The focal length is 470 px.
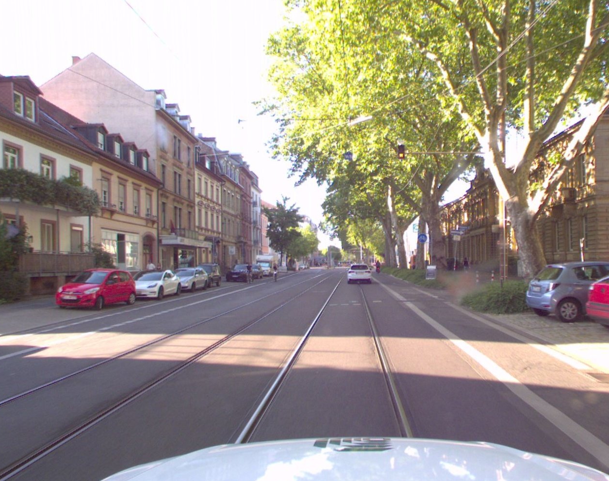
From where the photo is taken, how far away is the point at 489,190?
50.8 meters

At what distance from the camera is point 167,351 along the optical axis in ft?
27.8

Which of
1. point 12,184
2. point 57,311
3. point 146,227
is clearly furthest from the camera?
point 146,227

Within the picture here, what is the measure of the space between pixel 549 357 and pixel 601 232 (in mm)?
25737

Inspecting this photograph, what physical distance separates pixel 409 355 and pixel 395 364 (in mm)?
593

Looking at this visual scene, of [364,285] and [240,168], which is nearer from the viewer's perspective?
[364,285]

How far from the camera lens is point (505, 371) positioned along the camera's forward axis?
6.21 metres

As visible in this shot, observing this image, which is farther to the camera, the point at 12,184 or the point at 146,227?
the point at 146,227

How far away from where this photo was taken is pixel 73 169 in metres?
28.9

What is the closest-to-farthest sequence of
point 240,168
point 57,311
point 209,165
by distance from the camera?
point 57,311
point 209,165
point 240,168

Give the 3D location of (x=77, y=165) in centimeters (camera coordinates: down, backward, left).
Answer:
(-428, -2912, 1311)

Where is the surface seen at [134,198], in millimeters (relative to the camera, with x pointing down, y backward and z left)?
(-3060, -36789, 12586)

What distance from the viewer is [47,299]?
2242 centimetres

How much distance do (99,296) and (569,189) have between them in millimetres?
29485

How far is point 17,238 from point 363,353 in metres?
19.1

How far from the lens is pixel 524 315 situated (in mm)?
12462

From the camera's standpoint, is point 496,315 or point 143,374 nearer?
point 143,374

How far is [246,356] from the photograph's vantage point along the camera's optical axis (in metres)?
7.68

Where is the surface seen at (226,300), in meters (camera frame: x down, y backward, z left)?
(2.62, -20.95, 3.31)

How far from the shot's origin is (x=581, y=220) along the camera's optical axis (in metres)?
30.7

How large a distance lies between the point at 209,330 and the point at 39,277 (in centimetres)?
1812

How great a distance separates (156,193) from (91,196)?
45.6ft

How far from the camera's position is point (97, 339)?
34.5 feet
